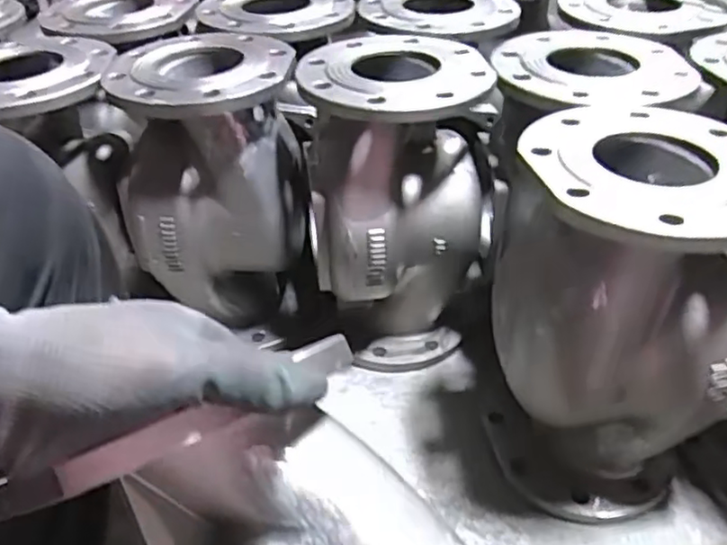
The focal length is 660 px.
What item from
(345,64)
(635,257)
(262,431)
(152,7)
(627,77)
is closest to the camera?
(262,431)

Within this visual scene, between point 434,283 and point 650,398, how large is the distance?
0.314 m

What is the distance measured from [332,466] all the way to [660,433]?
0.392 m

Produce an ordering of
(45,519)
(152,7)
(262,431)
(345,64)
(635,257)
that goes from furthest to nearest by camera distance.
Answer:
(152,7) → (345,64) → (635,257) → (45,519) → (262,431)

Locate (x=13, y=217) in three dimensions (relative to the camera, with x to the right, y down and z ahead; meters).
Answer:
(-0.173, -0.027, 0.326)

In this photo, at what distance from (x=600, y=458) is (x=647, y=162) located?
323 millimetres

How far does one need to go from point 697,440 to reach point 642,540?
4.96 inches

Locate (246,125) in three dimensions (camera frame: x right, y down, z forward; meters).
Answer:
(-0.131, -0.164, 0.735)

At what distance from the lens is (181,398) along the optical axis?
274 millimetres

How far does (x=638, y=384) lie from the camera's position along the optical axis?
577 mm

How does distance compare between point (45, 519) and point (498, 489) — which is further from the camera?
point (498, 489)

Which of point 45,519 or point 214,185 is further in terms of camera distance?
point 214,185

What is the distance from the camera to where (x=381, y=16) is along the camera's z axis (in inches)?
33.58

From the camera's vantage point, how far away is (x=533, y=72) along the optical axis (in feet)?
2.273

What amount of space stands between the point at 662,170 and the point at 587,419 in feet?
0.771

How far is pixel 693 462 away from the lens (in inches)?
27.63

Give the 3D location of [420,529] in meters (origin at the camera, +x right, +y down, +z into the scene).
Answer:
(0.032, 0.146, 0.376)

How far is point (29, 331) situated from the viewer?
262 mm

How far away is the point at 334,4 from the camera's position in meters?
0.908

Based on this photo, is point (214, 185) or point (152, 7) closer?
point (214, 185)

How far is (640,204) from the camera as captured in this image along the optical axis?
482mm

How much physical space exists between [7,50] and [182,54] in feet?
0.664

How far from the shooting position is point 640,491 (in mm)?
694
